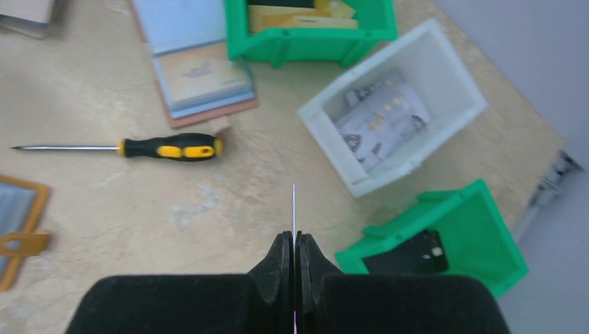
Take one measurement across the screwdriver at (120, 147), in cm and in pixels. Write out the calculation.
True size ~ 20.7 cm
Opposite edges: (12, 147), (222, 147)
Size in the image = 222 - 12 = 210 px
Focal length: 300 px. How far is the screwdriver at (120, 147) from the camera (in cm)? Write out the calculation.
Distance from the camera = focal length * true size / size in the image = 300 * 20.7 / 210 = 29.6 cm
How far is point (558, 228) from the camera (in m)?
0.434
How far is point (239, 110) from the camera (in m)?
0.352
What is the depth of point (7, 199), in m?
0.276
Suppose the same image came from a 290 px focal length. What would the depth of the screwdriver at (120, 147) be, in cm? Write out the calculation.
Distance from the camera = focal length * true size / size in the image = 290 * 20.7 / 210 = 28.6 cm
